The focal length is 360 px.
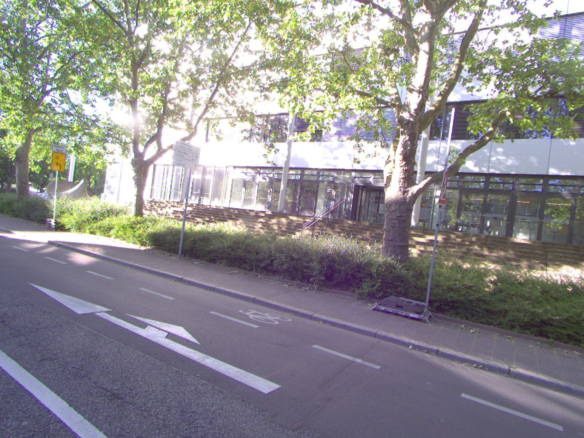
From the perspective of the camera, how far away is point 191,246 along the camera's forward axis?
37.7 ft

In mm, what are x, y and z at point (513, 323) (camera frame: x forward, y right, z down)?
(6869, 4234, 1929)

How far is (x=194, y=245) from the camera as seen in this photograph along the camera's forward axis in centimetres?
1157

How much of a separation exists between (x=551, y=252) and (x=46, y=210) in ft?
68.2

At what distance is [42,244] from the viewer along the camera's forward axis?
38.3 ft

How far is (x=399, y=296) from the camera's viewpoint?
803 cm

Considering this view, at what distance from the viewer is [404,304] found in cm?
725

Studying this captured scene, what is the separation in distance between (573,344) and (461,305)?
1871 mm

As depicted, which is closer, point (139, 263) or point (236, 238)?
point (139, 263)

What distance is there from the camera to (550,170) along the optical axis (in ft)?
56.8

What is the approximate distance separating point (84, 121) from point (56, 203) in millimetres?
7689

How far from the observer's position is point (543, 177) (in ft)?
57.9

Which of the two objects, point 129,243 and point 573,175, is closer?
point 129,243

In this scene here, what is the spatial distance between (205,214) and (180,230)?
29.2ft

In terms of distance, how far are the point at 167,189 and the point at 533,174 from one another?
27.8 m

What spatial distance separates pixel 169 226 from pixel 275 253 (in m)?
4.95

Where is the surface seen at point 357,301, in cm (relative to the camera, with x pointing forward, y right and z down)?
(808, 147, 179)

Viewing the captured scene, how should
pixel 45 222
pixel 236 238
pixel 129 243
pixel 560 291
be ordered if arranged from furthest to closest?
pixel 45 222
pixel 129 243
pixel 236 238
pixel 560 291

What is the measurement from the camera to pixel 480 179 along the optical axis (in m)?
23.2

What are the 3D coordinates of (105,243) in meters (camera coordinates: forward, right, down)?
(12.80, -6.67, 0.84)

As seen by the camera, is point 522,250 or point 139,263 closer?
point 139,263

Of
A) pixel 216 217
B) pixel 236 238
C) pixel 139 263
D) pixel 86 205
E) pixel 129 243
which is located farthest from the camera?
pixel 216 217

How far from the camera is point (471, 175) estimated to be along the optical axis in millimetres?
19302
